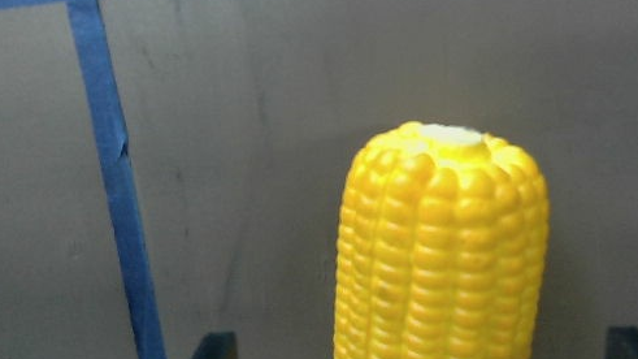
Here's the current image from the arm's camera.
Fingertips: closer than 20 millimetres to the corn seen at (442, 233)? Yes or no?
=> No.
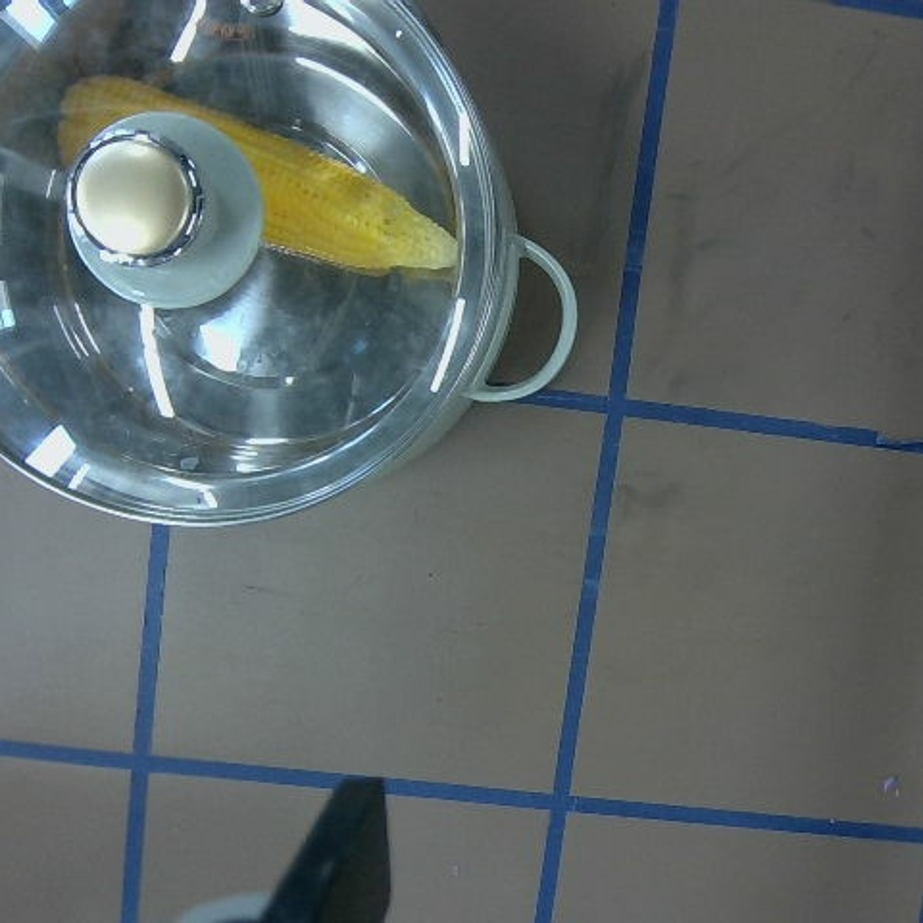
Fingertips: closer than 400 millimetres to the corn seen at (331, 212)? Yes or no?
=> Yes.
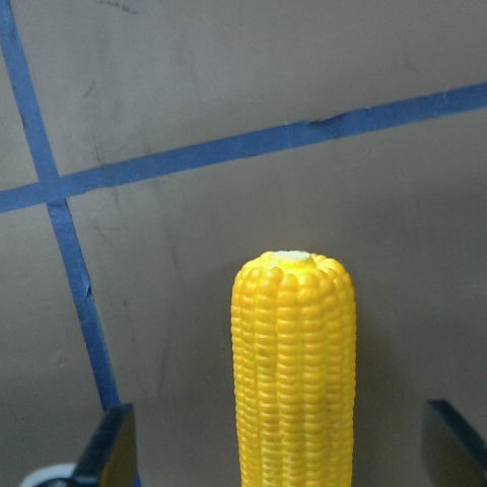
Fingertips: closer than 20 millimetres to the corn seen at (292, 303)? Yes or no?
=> No.
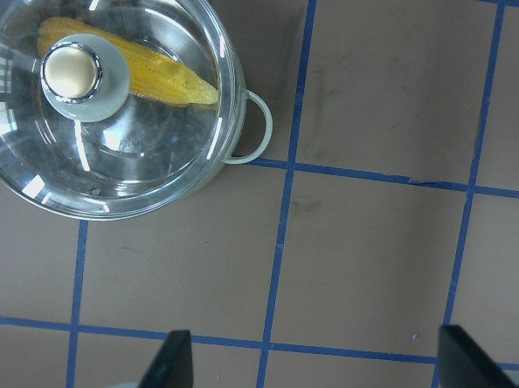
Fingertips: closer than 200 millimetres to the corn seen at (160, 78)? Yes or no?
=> No.
